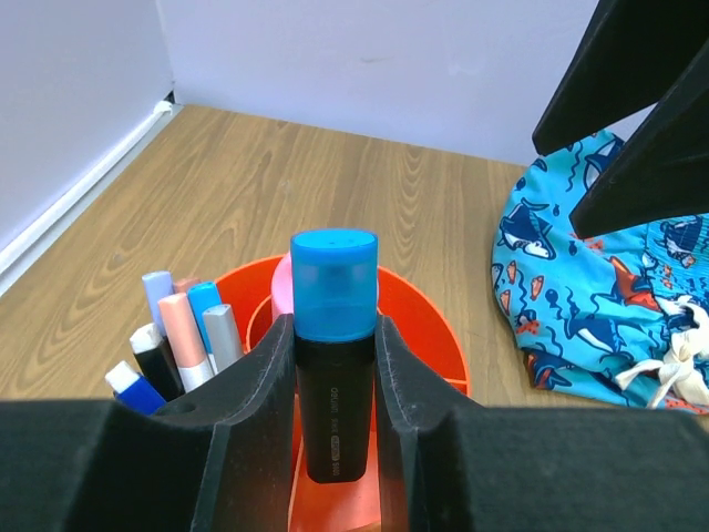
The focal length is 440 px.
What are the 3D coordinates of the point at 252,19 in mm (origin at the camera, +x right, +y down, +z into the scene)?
(-125, -298, 508)

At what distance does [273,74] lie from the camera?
55.1 cm

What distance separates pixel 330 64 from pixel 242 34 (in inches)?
4.44

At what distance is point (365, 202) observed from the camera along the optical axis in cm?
45.0

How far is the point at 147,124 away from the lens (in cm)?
52.1

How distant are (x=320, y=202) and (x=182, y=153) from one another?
0.554 feet

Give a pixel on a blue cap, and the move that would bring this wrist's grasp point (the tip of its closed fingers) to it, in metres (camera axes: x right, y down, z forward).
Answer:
(334, 334), offset (-0.001, 0.000, -0.018)

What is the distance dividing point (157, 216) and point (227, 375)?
1.162ft

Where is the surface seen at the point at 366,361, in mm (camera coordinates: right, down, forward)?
(3, 29, 139)

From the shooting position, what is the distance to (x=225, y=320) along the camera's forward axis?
17.9cm

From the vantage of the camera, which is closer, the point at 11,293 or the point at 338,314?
the point at 338,314

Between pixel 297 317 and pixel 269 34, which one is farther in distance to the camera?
pixel 269 34

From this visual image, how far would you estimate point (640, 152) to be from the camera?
5.66 inches

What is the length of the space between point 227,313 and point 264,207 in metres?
0.262

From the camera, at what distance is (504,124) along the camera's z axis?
54.7 centimetres

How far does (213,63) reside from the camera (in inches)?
21.78

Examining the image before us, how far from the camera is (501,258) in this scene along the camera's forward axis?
0.386 metres

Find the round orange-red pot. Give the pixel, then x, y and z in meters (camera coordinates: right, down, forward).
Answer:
(438, 334), at (0.045, 0.035, 0.239)

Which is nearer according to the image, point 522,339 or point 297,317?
point 297,317
